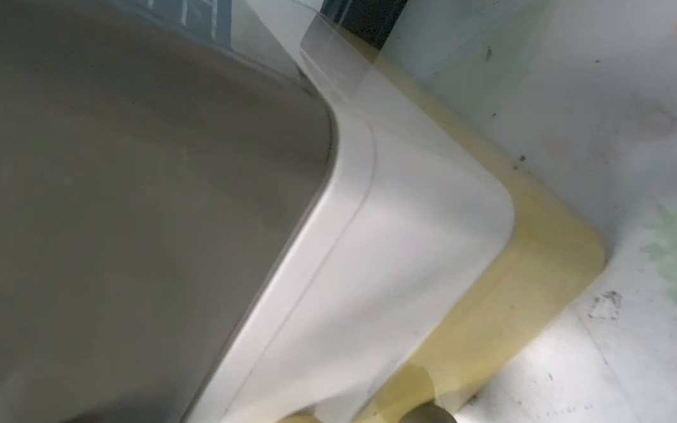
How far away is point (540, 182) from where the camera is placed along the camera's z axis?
0.207 meters

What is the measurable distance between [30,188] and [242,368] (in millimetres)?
68

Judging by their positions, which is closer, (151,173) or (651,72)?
(151,173)

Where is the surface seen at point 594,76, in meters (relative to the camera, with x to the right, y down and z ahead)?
(0.111, -0.055, 0.200)

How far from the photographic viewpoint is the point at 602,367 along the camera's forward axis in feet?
0.573

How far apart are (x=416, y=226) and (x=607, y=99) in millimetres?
139

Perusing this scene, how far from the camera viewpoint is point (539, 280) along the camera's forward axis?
155 mm

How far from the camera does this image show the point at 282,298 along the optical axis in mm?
99

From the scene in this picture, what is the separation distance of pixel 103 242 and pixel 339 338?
0.071 metres

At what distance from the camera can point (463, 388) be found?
19.1 centimetres

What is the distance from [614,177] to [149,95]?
0.614 feet

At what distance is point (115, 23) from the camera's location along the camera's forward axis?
0.059 meters

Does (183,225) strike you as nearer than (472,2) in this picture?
Yes

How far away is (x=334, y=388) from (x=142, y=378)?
6.4 cm

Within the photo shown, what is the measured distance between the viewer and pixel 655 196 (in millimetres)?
175

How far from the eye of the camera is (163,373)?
97 mm

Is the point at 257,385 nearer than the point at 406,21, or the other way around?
the point at 257,385

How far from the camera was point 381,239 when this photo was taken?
0.332ft

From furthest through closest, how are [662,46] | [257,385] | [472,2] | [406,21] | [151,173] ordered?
[406,21] → [472,2] → [662,46] → [257,385] → [151,173]

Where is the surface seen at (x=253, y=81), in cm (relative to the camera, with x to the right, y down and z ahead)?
(-1.5, -2.1, 7.3)

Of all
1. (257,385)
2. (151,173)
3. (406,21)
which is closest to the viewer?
(151,173)

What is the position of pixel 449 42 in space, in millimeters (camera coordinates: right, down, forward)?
(64, -92, 262)

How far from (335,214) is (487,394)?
155 mm
